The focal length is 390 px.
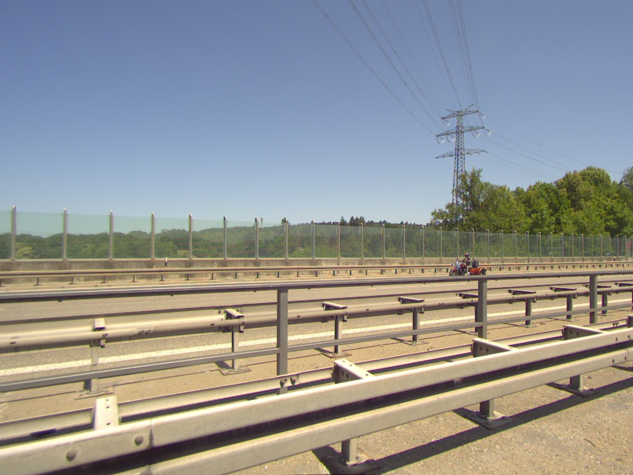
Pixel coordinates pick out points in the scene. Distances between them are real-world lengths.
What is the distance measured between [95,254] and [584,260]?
45.2 metres

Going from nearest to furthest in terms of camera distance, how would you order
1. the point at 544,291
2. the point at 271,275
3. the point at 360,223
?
the point at 544,291
the point at 271,275
the point at 360,223

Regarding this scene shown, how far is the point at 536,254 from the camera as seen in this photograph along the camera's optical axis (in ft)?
127

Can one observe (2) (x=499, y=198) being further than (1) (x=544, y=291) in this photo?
Yes

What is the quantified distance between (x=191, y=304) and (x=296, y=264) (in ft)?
45.3

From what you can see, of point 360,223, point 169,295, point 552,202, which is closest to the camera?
point 169,295

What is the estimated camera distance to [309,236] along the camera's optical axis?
26.8 metres

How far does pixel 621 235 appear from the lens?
175 feet

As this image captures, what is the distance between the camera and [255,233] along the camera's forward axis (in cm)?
2469

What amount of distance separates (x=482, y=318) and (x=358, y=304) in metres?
3.30

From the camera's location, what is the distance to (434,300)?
18.7 feet

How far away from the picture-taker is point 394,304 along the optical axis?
5.28 m

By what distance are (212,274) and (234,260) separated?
4.83 feet

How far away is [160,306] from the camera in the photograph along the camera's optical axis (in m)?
10.6

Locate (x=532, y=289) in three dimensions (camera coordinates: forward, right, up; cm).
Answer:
(682, 388, -91)

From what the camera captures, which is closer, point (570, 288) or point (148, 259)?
point (570, 288)

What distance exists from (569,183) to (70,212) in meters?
72.8

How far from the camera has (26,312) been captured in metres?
9.71

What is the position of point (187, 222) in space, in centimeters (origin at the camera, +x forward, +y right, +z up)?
(2276, -742, 82)

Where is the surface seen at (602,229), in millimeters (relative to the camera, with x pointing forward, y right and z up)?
(50479, 38210, 1066)

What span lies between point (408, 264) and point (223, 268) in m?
13.8

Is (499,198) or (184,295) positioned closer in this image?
(184,295)

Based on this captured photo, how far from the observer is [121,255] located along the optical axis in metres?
21.4
